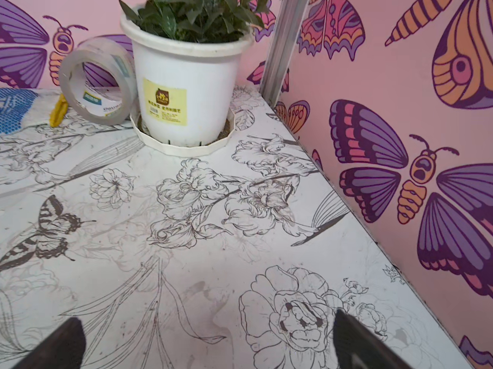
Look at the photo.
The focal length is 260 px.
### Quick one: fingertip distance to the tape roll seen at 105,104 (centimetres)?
39.4 cm.

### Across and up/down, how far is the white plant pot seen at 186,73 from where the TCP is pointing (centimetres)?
2.9 cm to the left; 6.6 cm up.

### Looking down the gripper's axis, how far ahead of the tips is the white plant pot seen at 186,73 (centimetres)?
25.3 cm.

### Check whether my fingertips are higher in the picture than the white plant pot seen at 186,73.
No.

